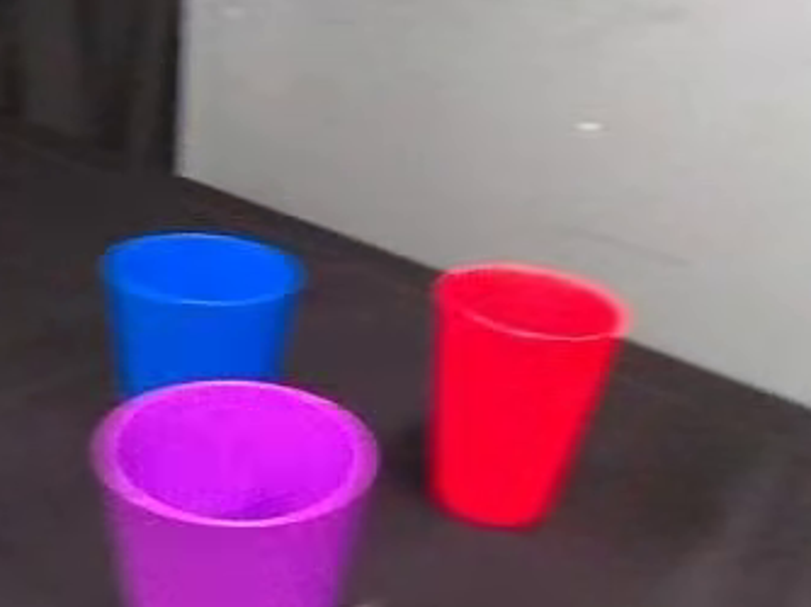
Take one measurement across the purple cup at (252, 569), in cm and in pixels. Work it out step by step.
Physical span ≈ 5.6 cm
Opposite edges: (110, 532), (340, 592)
Span in the image = √((340 - 110)² + (592 - 532)²) = 238 px
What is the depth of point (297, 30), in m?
0.930
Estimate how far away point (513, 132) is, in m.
0.832
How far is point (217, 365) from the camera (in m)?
0.312
